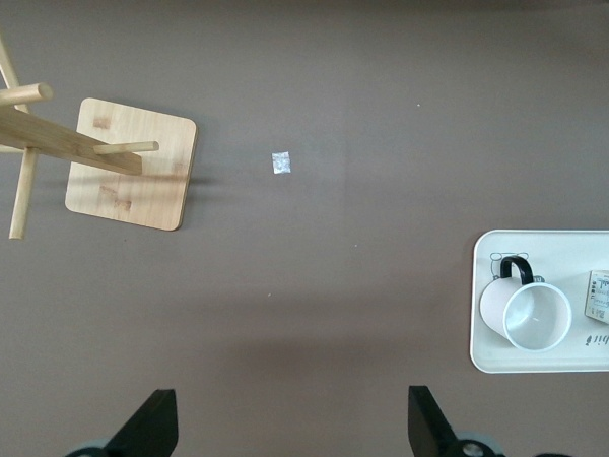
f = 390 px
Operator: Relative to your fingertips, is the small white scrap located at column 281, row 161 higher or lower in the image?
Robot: higher
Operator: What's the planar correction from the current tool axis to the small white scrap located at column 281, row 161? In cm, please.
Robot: left 4.6 and up 15.1
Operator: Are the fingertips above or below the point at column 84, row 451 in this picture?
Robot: above
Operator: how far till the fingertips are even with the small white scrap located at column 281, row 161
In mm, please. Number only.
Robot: 421
